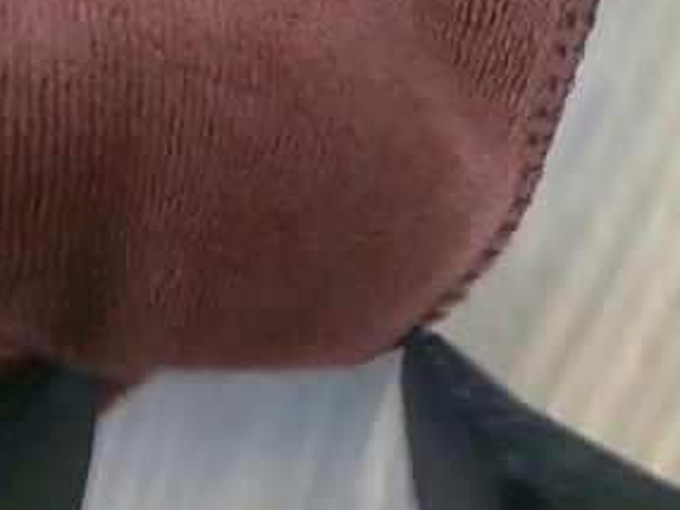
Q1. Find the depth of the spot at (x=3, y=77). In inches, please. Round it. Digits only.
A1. 5

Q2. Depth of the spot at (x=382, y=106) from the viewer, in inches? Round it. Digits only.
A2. 5

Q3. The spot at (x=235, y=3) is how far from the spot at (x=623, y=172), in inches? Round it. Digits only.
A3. 3

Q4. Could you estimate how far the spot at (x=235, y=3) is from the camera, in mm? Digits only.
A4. 122

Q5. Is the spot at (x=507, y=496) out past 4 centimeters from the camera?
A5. Yes.

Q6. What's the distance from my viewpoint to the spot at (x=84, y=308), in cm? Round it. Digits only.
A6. 13

